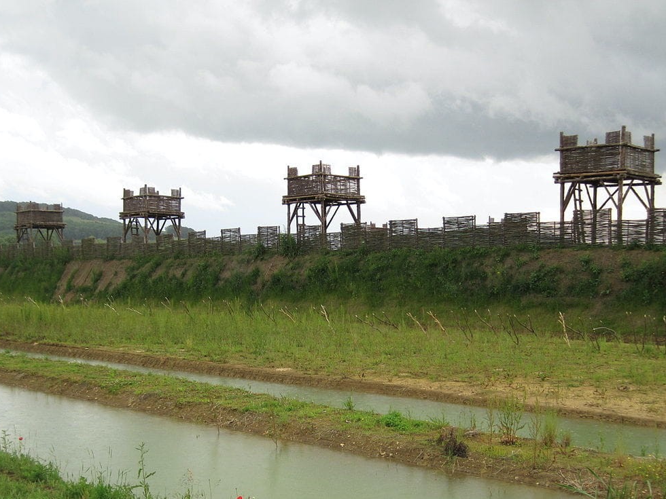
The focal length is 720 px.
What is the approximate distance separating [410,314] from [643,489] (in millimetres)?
18709

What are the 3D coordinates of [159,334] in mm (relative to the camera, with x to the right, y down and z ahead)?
(-5882, 2881, 24543)

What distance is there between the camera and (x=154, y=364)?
2013 centimetres

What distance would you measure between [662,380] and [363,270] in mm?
18786

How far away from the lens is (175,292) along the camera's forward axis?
39.8m

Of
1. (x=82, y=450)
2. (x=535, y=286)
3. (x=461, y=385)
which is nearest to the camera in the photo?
(x=82, y=450)

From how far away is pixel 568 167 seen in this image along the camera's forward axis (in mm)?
28557

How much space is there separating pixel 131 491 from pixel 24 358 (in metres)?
13.2

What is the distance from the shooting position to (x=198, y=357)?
66.0ft

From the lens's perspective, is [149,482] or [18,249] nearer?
[149,482]

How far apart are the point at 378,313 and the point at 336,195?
1020 cm

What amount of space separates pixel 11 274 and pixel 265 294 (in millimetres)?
27778

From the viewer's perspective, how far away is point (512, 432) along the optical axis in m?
10.7

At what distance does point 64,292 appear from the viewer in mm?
47037

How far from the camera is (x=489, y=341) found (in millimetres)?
19945

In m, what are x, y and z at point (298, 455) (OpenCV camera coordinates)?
(-0.53, 3.12, 10.88)

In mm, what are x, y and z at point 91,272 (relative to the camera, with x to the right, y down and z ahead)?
(-15971, 1530, 48003)

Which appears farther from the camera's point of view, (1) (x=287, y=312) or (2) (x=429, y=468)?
(1) (x=287, y=312)

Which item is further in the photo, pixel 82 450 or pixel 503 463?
pixel 82 450

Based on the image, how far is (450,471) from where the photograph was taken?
975 cm

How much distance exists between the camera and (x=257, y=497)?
916 cm

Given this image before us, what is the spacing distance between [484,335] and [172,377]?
9214mm

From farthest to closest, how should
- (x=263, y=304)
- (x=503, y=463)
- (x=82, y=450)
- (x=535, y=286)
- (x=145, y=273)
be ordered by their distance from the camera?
1. (x=145, y=273)
2. (x=263, y=304)
3. (x=535, y=286)
4. (x=82, y=450)
5. (x=503, y=463)
